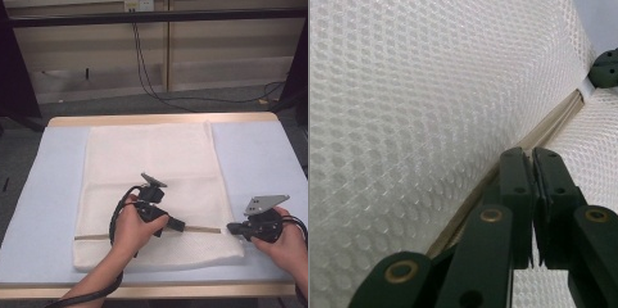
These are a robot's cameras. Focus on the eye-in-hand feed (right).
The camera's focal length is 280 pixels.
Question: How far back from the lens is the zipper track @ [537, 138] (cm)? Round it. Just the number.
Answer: 14

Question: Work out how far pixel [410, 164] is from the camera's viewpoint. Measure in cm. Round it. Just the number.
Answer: 11

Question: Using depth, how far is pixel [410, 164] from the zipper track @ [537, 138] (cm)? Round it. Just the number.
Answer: 7

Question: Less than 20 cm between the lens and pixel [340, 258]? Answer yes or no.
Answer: yes

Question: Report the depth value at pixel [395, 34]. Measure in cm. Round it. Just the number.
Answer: 12

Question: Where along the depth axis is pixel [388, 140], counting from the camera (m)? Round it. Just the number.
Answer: 0.11

